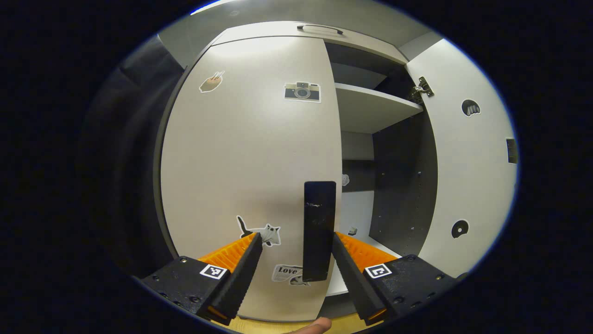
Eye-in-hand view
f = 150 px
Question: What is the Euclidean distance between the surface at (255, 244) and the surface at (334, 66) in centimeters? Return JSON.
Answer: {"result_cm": 45.9}

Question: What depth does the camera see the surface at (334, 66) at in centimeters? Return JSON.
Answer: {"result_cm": 29.9}

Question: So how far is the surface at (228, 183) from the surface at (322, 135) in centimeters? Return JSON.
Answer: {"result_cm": 12.2}

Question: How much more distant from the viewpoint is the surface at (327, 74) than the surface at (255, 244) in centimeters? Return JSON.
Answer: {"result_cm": 4.3}

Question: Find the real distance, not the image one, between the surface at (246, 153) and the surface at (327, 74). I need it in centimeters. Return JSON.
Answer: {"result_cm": 16.8}

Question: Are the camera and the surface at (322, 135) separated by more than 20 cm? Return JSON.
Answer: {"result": false}

